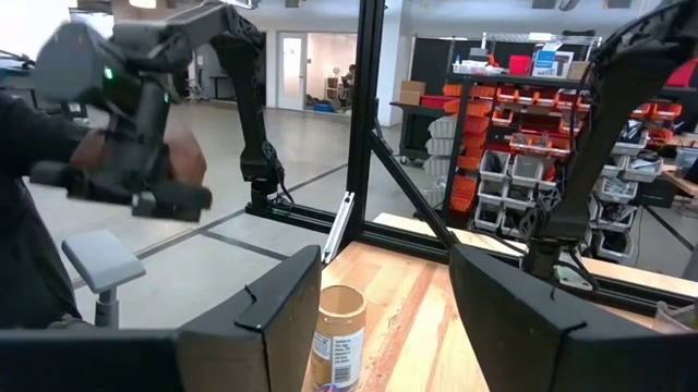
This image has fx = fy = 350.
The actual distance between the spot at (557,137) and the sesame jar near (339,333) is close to 2.24m.
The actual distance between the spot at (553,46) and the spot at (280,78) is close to 4.25m.
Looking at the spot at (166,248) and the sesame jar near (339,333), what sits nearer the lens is the sesame jar near (339,333).
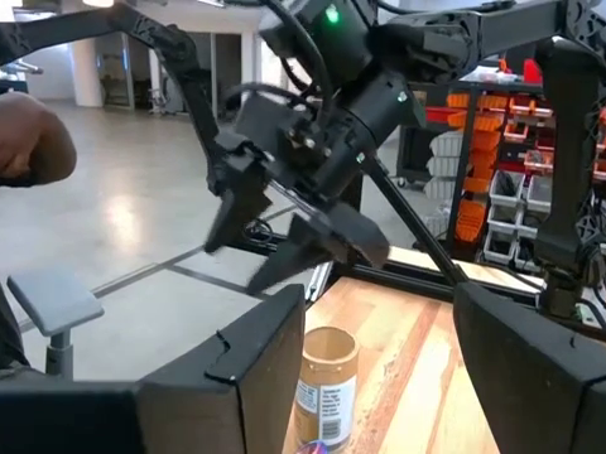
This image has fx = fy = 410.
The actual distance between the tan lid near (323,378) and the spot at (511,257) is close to 2.13m.
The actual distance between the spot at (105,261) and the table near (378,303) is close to 2.50m.
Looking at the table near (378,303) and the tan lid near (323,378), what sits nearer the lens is the tan lid.
